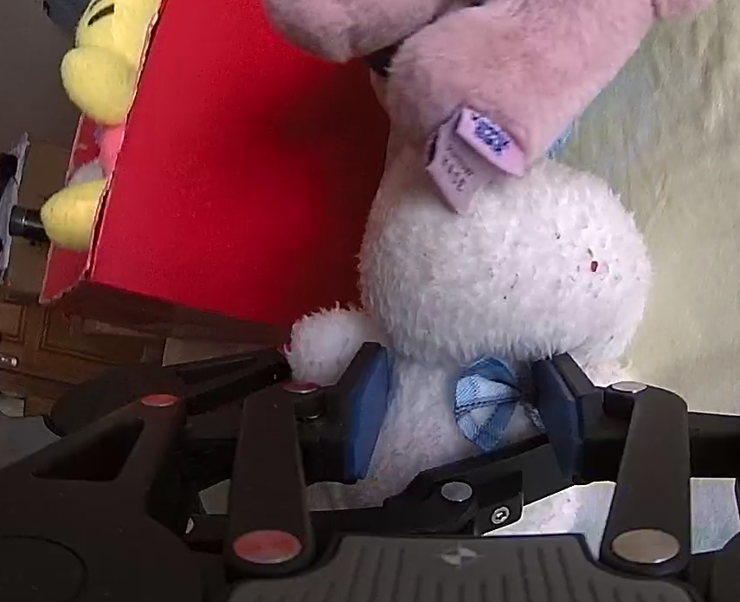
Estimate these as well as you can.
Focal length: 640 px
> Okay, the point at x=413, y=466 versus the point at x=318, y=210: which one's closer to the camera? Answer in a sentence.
Out of the point at x=413, y=466 and the point at x=318, y=210, closest to the camera is the point at x=413, y=466.
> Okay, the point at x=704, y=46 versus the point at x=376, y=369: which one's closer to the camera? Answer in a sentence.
Out of the point at x=704, y=46 and the point at x=376, y=369, closest to the camera is the point at x=376, y=369.
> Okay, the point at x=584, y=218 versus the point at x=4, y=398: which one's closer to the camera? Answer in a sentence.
Out of the point at x=584, y=218 and the point at x=4, y=398, closest to the camera is the point at x=584, y=218.
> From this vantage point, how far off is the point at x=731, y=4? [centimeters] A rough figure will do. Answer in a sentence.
From the viewpoint of this photo, the point at x=731, y=4 is 16 cm away.
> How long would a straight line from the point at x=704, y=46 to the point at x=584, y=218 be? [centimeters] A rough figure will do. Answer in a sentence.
The actual distance between the point at x=704, y=46 and the point at x=584, y=218 is close to 8 cm.
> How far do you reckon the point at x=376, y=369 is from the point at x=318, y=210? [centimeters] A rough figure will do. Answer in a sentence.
The estimated distance from the point at x=318, y=210 to the point at x=376, y=369 is 16 cm.
